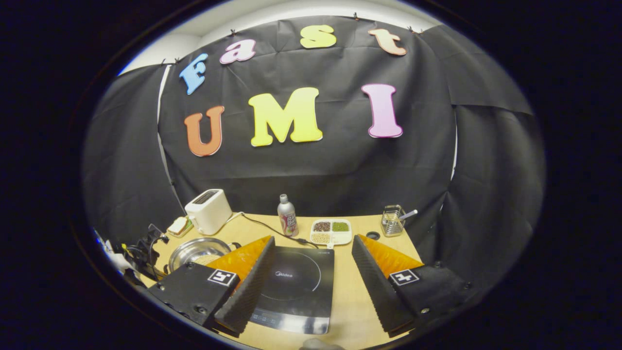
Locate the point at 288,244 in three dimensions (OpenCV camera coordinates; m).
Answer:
(-0.093, 0.288, 0.561)

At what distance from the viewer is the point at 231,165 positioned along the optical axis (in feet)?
2.56

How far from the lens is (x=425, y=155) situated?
24.88 inches

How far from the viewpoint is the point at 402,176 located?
2.269 ft

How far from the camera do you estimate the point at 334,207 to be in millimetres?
805

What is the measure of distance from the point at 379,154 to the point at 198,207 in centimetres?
85.1

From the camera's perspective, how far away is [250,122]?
2.289 feet

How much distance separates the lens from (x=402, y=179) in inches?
27.46

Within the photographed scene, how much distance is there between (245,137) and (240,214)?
47.0 cm

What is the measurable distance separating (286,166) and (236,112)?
43.2cm

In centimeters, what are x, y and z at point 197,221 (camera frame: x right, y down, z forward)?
(-51.0, 21.6, 53.4)

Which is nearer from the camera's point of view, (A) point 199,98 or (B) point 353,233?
(B) point 353,233

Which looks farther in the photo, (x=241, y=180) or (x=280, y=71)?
(x=241, y=180)

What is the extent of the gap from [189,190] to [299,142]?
0.88 m

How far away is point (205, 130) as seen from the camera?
72.0 centimetres

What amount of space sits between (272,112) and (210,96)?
456 millimetres

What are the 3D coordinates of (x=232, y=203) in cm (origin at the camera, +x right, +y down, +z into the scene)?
(-49.3, 17.1, 86.9)

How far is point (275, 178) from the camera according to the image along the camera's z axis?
2.550 ft

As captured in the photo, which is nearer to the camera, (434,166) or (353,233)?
(353,233)

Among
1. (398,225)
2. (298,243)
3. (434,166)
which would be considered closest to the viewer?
(398,225)

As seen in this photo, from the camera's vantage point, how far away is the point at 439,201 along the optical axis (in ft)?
2.32

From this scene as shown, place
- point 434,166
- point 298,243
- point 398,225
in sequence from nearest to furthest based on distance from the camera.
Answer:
point 398,225 → point 298,243 → point 434,166

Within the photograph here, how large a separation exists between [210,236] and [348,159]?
0.77 m
